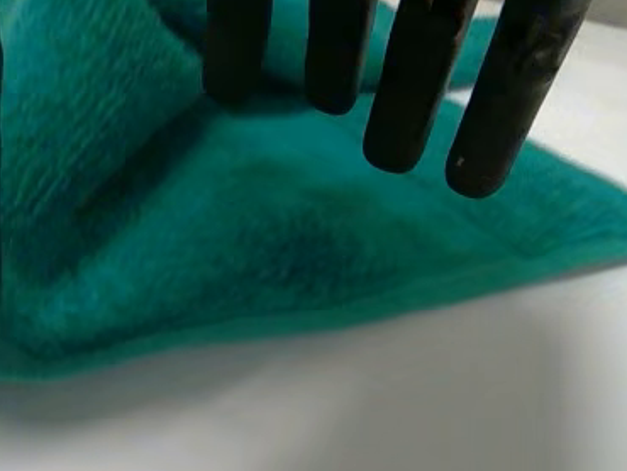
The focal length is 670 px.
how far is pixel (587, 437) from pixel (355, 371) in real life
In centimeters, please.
4.6 centimetres
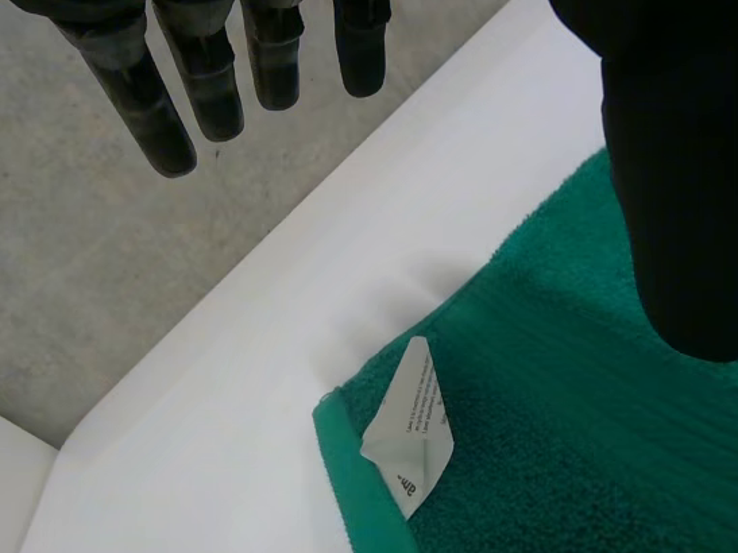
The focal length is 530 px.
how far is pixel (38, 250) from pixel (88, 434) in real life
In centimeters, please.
19.4 centimetres
